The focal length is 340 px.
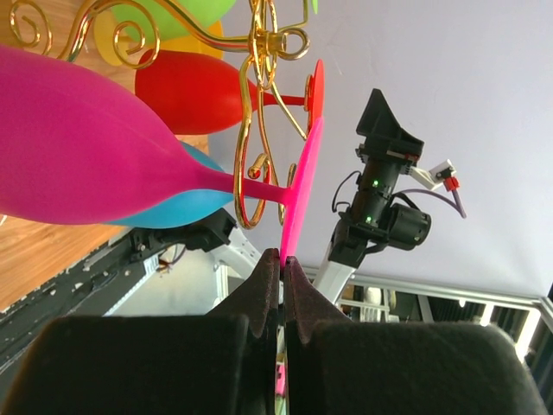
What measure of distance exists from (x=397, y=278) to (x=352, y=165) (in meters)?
0.359

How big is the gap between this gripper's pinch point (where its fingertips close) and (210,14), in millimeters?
244

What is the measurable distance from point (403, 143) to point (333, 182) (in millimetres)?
414

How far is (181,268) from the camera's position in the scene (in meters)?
0.814

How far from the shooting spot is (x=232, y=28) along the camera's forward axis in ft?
2.670

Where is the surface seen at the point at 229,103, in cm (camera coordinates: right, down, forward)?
(-4.9, -10.1, 31.7)

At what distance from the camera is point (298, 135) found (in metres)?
0.878

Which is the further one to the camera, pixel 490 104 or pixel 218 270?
pixel 218 270

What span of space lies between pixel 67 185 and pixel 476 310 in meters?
4.355

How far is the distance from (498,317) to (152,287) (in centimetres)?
362.5

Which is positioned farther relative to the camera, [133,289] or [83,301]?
[133,289]

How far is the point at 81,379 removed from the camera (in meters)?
0.030

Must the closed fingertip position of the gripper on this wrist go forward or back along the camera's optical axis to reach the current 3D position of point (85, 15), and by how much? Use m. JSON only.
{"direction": "forward", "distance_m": 0.075}

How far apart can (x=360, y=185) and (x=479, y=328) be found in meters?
0.531

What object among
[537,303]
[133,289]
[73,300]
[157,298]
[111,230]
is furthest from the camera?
[537,303]

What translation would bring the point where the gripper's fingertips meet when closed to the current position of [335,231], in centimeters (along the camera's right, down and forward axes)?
(9.7, 1.8, 45.5)

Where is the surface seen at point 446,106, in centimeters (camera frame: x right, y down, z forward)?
(38.3, -24.2, 78.0)

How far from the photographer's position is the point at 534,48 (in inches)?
27.68

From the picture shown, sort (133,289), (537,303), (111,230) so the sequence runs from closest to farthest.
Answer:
(111,230), (133,289), (537,303)

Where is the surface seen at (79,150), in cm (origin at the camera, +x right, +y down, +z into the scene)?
(-7.9, -2.3, 12.9)

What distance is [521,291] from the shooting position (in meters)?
0.908

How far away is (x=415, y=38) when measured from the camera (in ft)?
2.434

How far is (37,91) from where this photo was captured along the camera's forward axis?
0.390 feet

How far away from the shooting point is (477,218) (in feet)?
2.822

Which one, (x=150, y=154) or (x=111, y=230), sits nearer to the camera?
(x=150, y=154)

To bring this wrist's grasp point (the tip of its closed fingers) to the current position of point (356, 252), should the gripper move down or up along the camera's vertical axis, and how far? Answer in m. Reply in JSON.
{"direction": "down", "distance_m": 0.052}

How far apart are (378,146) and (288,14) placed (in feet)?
1.519
